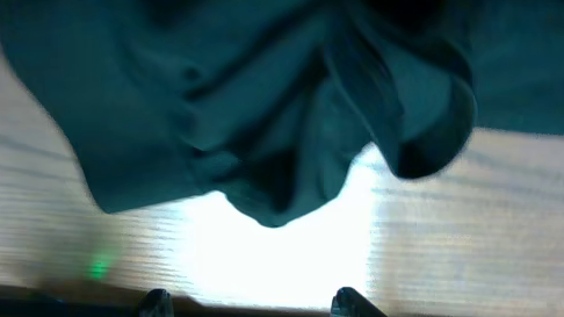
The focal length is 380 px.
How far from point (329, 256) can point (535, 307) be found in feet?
0.505

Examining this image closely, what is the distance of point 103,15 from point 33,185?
128mm

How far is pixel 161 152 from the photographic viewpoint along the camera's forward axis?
0.216 metres

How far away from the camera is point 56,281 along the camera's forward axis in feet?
0.904

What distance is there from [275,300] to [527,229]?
6.78 inches

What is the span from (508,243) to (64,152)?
0.939 ft

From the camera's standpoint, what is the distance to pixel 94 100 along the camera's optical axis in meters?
0.201

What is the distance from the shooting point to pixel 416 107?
0.183 meters

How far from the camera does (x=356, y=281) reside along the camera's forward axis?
0.268 m

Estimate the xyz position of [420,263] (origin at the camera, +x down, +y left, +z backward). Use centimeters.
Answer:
(7.1, -9.3, -25.8)

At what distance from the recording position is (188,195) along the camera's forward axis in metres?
0.229

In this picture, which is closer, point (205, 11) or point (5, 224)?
point (205, 11)

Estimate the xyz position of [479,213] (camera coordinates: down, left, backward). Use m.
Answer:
(0.034, -0.120, -0.238)

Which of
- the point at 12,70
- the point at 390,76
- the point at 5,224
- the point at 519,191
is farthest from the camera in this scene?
the point at 5,224

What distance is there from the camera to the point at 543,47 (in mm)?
180

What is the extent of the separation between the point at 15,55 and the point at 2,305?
0.211 m

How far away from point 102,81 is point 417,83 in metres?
0.157

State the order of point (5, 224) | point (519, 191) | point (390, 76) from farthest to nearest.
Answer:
point (5, 224) → point (519, 191) → point (390, 76)

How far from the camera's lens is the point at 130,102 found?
0.201 meters

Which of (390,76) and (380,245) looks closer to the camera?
(390,76)

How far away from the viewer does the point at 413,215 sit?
0.240m

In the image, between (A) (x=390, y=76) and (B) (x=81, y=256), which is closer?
(A) (x=390, y=76)

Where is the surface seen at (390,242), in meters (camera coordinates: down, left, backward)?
(0.055, -0.070, -0.250)
